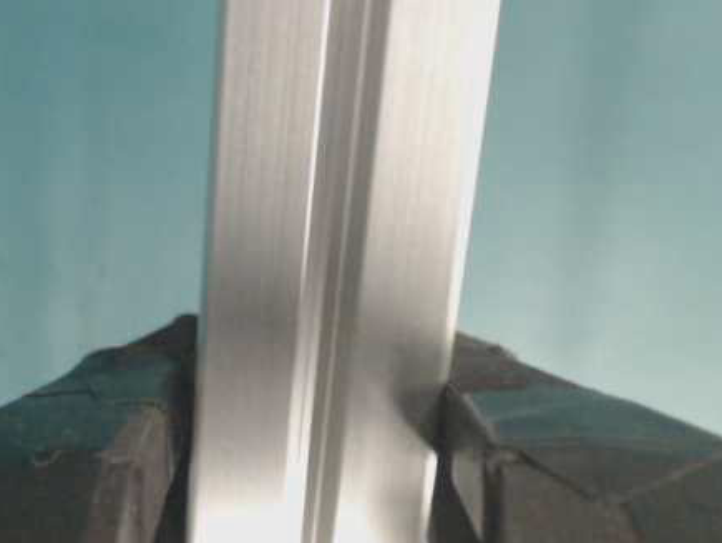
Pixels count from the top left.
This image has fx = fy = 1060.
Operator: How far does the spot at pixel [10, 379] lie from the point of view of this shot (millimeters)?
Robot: 432 mm
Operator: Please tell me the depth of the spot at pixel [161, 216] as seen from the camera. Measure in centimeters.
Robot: 41.4 cm
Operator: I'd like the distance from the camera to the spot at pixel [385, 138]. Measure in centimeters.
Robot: 11.6 cm
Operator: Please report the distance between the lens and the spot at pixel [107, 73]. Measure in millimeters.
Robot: 399 mm
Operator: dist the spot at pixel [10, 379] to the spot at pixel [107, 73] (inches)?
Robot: 5.3 in
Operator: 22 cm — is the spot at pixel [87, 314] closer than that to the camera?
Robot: no
